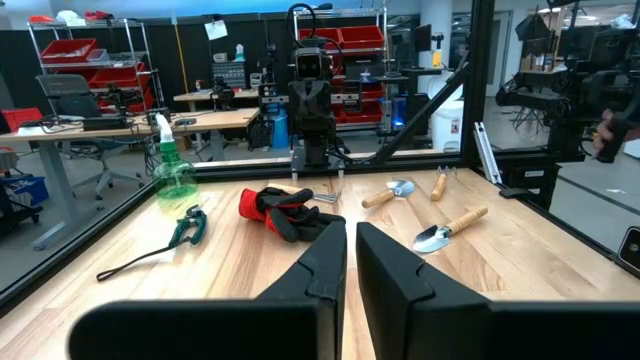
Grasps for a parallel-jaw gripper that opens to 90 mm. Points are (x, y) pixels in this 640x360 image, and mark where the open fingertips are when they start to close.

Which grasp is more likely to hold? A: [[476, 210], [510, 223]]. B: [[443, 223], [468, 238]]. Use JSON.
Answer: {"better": "B", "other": "slips"}

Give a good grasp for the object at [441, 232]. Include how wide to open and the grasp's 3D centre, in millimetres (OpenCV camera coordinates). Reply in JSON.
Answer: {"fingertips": [[443, 223], [470, 236]], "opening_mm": 50, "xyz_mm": [201, 70, 485]}

